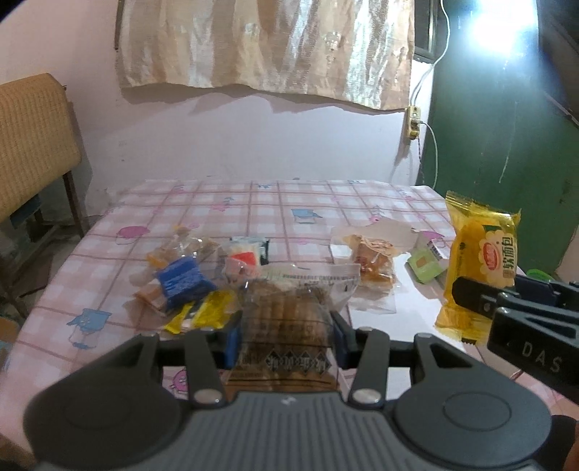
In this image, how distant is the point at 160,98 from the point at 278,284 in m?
1.08

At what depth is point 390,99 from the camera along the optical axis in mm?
982

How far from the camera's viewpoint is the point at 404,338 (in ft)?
0.95

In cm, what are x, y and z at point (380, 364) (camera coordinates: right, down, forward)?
(2.8, 3.4, 7.4)

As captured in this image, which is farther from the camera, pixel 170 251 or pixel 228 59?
pixel 228 59

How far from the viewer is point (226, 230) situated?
455 millimetres

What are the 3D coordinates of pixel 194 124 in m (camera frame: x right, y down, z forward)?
(-0.383, -0.517, 0.956)

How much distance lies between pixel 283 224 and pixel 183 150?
2.539 feet

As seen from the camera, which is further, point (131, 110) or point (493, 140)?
point (131, 110)

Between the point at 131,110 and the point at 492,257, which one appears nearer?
the point at 492,257

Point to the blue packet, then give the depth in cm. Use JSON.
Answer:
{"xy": [182, 282], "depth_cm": 28.5}

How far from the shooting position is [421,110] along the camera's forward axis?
1.02 metres

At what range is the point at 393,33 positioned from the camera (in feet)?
2.60

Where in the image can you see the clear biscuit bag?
[286, 326]

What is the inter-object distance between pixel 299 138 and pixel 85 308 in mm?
1011

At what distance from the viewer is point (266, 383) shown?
98 mm

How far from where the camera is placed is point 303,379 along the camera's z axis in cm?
10.0

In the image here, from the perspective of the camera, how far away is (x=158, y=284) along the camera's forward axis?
0.31 m

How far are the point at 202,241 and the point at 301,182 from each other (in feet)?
1.22
